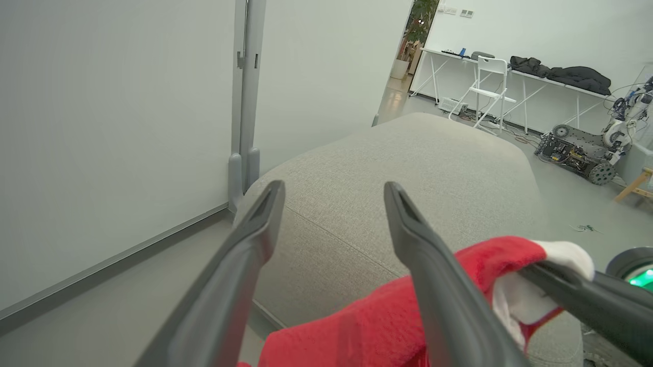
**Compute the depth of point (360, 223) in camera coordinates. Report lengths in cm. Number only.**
36.8

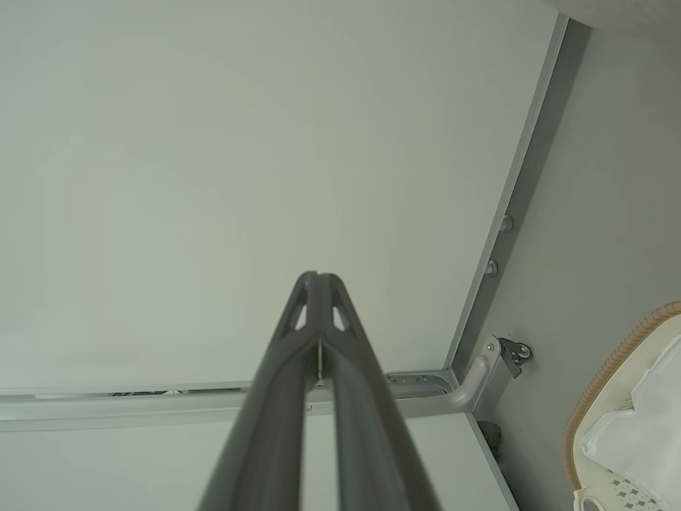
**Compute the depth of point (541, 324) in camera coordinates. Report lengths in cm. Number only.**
71.6

